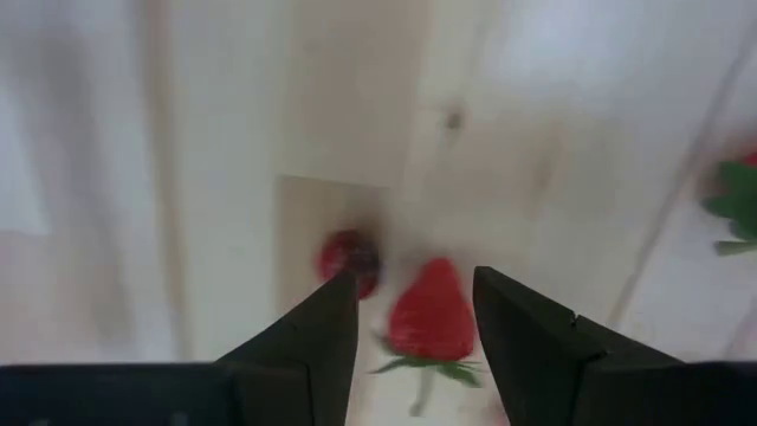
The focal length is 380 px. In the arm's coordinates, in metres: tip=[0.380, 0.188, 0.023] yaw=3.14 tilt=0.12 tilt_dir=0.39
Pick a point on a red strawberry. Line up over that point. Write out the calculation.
Red strawberry: pixel (431, 310)
Spot straight below the gripper: (418, 235)
Error right in the picture ~ 0.006 m
Error up in the picture ~ -0.025 m
Picture right, in the arm's axes = (cos(yaw), sin(yaw)) = (cos(3.14), sin(3.14)) = (-1.000, 0.002)
Picture up, in the arm's axes = (-sin(yaw), cos(yaw)) = (-0.002, -1.000)
Move = error right * picture right + error up * picture up = 0.006 * (-1.000, 0.002) + (-0.025) * (-0.002, -1.000) = (-0.006, 0.025) m
Goal = tip + move = (0.380, 0.188) + (-0.006, 0.025) = (0.374, 0.213) m
Length of the move = sqrt((-0.006)**2 + 0.025**2) = 0.026 m
Lined up before moving (within 0.02 m)? 0.026 >= 0.02, so no
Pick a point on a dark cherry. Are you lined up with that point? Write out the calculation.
Dark cherry: pixel (349, 260)
Spot straight below the gripper: (418, 235)
Error right in the picture ~ -0.023 m
Error up in the picture ~ -0.006 m
Picture right, in the arm's axes = (cos(yaw), sin(yaw)) = (cos(3.14), sin(3.14)) = (-1.000, 0.002)
Picture up, in the arm's axes = (-sin(yaw), cos(yaw)) = (-0.002, -1.000)
Move = error right * picture right + error up * picture up = -0.023 * (-1.000, 0.002) + (-0.006) * (-0.002, -1.000) = (0.023, 0.006) m
Goal = tip + move = (0.380, 0.188) + (0.023, 0.006) = (0.403, 0.194) m
Length of the move = sqrt(0.023**2 + 0.006**2) = 0.024 m
Lined up (within 0.02 m)? 0.024 >= 0.02, so no
